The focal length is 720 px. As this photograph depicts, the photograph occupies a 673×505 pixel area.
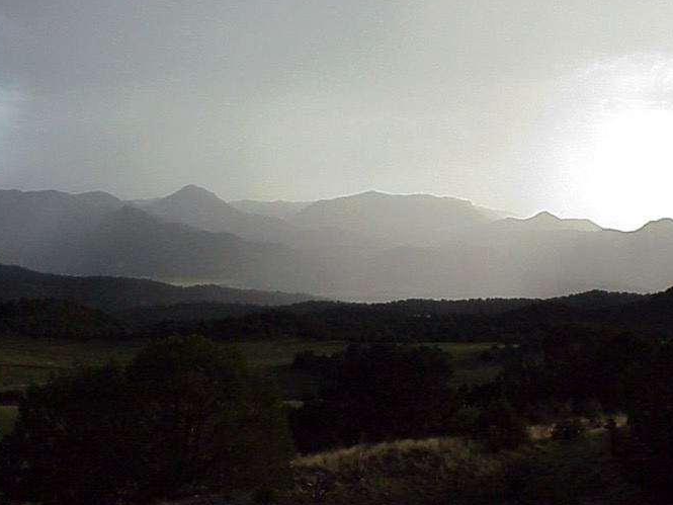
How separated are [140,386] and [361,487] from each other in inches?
206

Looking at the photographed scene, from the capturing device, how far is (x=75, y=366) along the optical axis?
18298 mm

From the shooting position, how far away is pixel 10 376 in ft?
223

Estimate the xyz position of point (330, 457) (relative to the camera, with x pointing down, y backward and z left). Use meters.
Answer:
(4.88, -17.06, 0.14)

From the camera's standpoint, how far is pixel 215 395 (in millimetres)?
15518

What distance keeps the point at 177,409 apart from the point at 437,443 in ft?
23.4

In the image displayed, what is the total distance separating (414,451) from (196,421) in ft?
18.3

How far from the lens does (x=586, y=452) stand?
18795 mm

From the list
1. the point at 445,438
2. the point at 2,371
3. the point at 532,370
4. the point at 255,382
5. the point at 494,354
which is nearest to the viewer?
the point at 255,382

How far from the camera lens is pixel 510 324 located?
242ft

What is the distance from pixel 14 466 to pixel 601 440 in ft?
49.5

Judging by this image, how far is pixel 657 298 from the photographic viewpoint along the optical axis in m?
57.0

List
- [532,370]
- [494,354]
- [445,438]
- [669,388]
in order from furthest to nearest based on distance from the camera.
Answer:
1. [494,354]
2. [532,370]
3. [445,438]
4. [669,388]

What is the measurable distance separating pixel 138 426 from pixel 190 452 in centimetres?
125

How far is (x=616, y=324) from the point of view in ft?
169

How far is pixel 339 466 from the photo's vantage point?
16.2 meters

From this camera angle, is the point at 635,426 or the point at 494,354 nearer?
the point at 635,426

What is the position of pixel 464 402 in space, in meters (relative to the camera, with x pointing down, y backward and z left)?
(6.63, -31.68, -5.64)

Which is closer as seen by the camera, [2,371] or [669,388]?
[669,388]

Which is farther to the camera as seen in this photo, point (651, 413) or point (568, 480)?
point (568, 480)

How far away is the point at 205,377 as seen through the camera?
615 inches

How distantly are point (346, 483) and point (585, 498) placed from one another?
5.22 metres

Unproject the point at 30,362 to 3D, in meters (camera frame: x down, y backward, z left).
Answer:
(11.56, -76.53, 31.85)
